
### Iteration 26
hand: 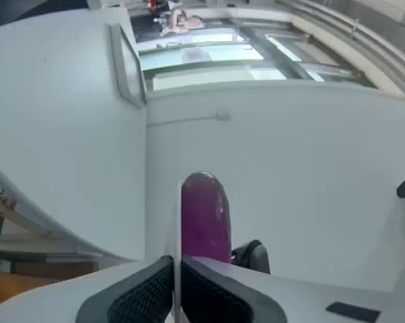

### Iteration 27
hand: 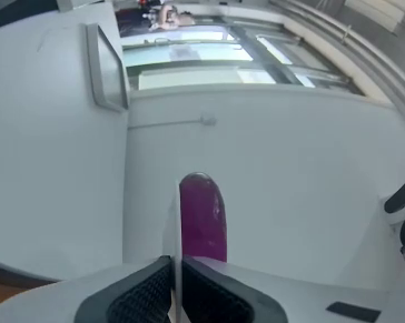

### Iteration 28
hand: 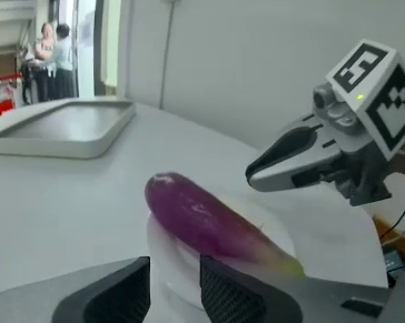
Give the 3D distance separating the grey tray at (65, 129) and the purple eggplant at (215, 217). The distance is about 39.4 centimetres.
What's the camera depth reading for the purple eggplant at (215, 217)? 13.1 centimetres, roughly.
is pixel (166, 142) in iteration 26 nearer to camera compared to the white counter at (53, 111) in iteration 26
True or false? false
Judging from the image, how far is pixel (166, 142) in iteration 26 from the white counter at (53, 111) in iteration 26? Close to 81.0 centimetres.
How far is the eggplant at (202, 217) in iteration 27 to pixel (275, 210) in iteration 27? approx 82.3 centimetres
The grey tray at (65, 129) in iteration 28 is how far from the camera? Approximately 31.3 centimetres.
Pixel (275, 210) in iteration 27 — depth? 83.2 centimetres, roughly.
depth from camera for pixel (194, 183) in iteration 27 Somewhere near 13.9 centimetres.
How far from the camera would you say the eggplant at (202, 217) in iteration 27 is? I'd estimate 12.8 centimetres.
